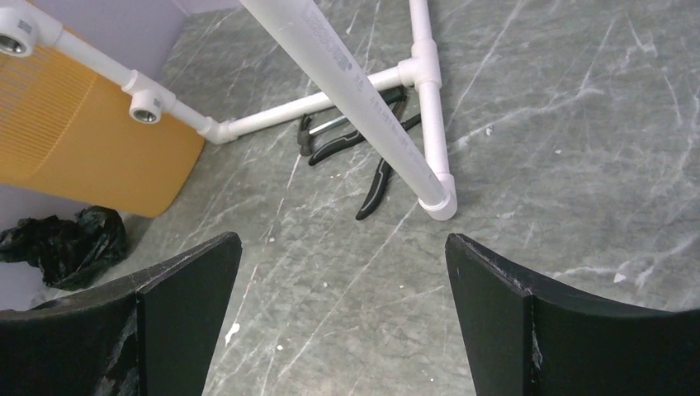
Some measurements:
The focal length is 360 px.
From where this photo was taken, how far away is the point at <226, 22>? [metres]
0.768

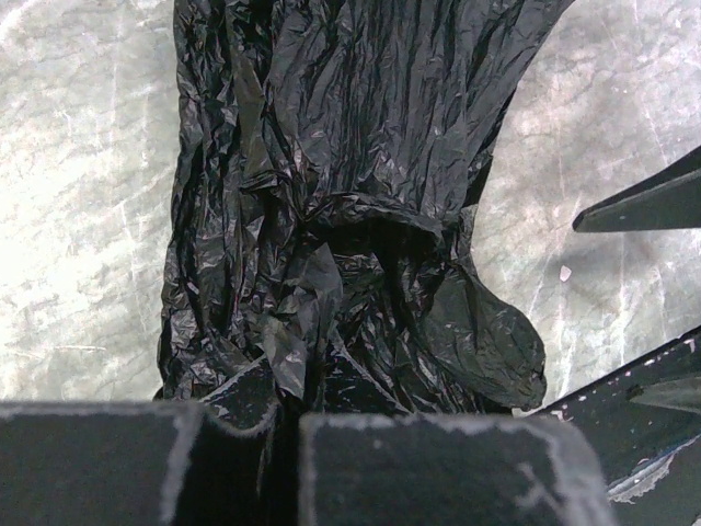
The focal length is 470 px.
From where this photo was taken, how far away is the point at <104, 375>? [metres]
0.218

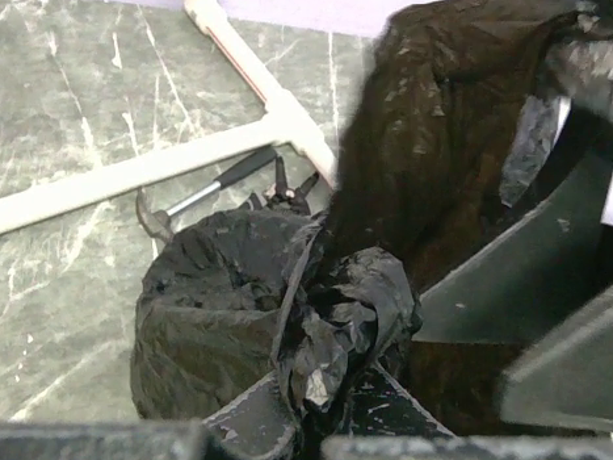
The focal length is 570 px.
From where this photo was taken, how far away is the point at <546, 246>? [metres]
0.188

